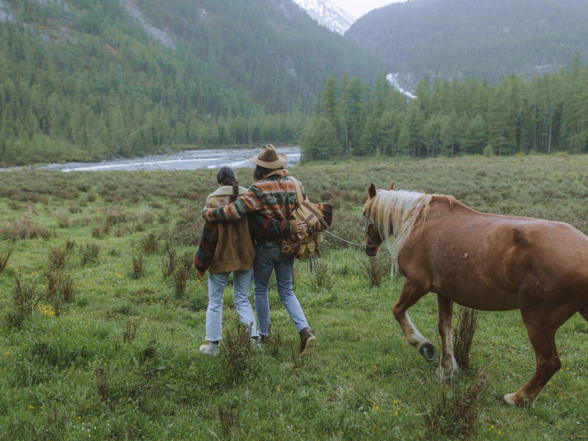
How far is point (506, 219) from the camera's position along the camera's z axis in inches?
133

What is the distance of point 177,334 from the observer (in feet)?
15.6

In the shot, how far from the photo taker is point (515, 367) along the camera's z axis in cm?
394

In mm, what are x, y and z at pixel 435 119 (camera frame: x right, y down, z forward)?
(21917, -15744, 60722)

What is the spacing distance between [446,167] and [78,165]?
51.5m

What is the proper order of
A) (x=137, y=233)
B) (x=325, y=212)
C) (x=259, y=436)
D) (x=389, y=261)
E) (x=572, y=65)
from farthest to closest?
(x=572, y=65) > (x=137, y=233) > (x=389, y=261) > (x=325, y=212) > (x=259, y=436)

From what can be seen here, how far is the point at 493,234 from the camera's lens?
327 centimetres

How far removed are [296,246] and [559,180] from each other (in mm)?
21315

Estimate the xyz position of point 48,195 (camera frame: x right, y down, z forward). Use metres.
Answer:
(-12.14, -1.23, 18.62)

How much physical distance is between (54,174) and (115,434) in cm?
3232

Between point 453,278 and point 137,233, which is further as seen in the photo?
point 137,233

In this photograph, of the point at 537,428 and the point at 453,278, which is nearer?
the point at 537,428

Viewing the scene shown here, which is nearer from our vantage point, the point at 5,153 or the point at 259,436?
the point at 259,436

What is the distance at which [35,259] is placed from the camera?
8.23m

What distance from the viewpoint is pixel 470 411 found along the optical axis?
2.80m

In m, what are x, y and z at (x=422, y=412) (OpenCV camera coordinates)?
(0.98, 1.47, 3.01)

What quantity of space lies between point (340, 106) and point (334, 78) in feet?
15.5

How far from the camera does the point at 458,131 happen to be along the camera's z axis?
60234 mm

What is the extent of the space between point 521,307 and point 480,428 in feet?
3.14

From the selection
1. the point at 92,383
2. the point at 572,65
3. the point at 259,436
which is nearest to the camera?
the point at 259,436

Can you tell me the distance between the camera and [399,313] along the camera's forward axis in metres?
3.85

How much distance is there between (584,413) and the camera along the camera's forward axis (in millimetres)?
3098

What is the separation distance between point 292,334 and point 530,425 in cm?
261
